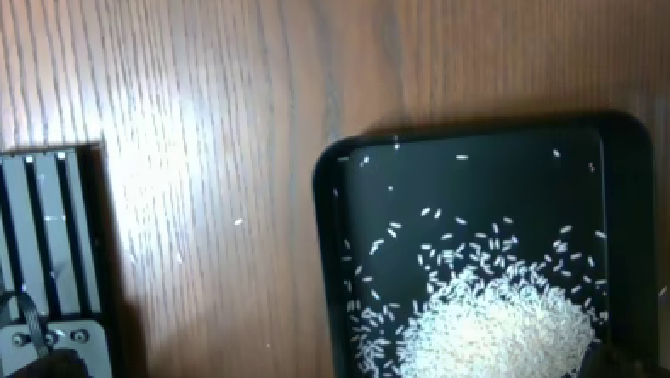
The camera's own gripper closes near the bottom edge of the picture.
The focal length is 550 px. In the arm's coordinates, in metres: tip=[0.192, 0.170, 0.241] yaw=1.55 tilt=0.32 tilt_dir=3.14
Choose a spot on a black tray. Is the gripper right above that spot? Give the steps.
Black tray: pixel (582, 186)
Where the gripper would land: (331, 180)
Gap right in the picture ≈ 0.156 m
Gap up in the picture ≈ -0.003 m
Picture right, in the arm's axes = (cos(yaw), sin(yaw)) = (cos(1.55), sin(1.55)) = (0.021, 1.000)
Picture up, in the arm's axes = (-sin(yaw), cos(yaw)) = (-1.000, 0.021)
Move = gap right × picture right + gap up × picture up = 0.156 × (0.021, 1.000) + (-0.003) × (-1.000, 0.021) = (0.006, 0.156) m
Target = tip + move = (0.192, 0.170) + (0.006, 0.156) = (0.198, 0.326) m
Distance to move = √(0.006² + 0.156²) = 0.156 m
Lined up (within 0.02 m)? 0.156 ≥ 0.02, so no
